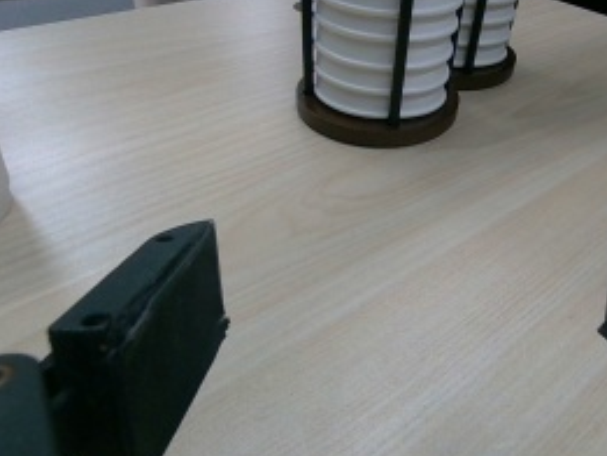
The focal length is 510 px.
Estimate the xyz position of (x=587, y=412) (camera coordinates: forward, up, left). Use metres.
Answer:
(0.165, -0.065, -0.098)

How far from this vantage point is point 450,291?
209 millimetres

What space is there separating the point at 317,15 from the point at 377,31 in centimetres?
4.1

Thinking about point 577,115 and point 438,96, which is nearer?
point 438,96

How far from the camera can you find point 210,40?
1.392 ft

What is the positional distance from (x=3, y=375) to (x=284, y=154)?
0.234 meters

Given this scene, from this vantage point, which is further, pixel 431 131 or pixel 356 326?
pixel 431 131

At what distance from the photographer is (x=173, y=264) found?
0.085m

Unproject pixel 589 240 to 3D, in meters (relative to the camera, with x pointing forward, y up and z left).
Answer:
(0.230, -0.007, -0.140)

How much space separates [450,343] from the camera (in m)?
0.190

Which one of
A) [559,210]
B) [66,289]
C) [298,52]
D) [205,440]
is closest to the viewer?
[205,440]

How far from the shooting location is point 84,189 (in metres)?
0.271

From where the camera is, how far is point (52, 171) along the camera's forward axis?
28.4 cm

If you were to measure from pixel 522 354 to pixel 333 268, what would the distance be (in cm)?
8.5

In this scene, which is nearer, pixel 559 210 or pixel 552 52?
pixel 559 210

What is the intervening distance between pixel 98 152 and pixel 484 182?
0.704ft

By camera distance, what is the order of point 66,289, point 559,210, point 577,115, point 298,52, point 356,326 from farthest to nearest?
point 298,52 > point 577,115 > point 559,210 > point 66,289 > point 356,326

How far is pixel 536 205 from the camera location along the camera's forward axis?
25.2 cm

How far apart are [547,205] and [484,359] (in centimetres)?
10.9

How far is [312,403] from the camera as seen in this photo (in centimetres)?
17.5

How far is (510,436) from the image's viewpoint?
161 mm

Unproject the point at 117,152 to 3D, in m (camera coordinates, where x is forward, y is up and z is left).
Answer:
(0.296, 0.042, 0.102)
